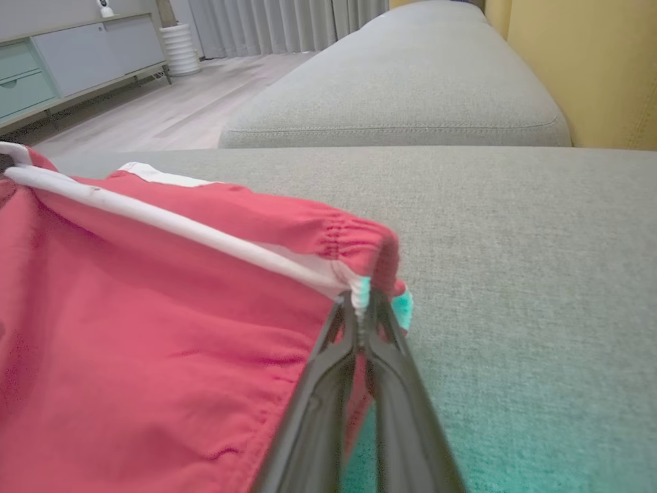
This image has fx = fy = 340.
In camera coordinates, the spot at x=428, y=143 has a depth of 0.477 metres.
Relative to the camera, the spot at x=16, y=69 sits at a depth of 1.857 metres.
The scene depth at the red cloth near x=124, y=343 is 0.137 metres.
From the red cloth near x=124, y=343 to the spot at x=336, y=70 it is 0.642 metres.
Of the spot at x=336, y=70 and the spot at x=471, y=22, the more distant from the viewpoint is the spot at x=471, y=22.
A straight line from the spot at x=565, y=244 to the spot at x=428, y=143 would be 0.350 metres long.
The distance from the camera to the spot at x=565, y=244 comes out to 0.159 metres.
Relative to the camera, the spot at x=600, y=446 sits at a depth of 0.089 metres.
